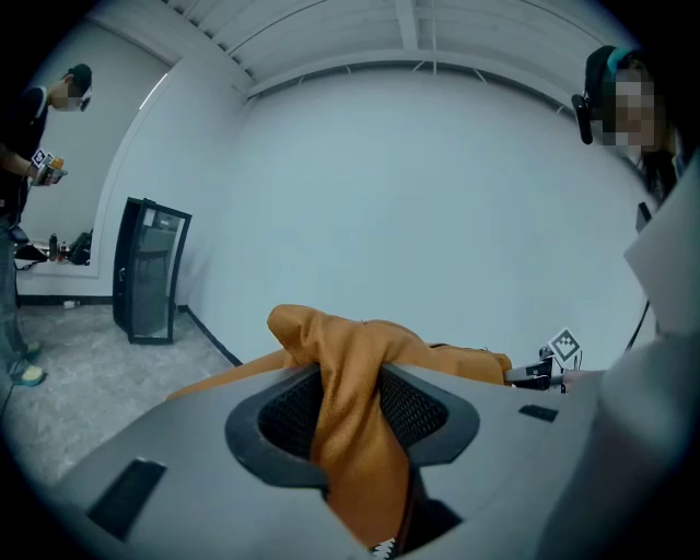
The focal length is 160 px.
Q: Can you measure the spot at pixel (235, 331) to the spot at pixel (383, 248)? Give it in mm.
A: 1219 millimeters
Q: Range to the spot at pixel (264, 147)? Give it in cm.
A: 108.5 centimeters
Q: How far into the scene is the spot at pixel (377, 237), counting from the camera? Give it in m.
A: 0.784 meters
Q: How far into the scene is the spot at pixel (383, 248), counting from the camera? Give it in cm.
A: 77.4 centimeters
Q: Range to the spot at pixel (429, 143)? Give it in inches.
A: 27.7 inches
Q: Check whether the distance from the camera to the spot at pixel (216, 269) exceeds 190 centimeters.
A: No
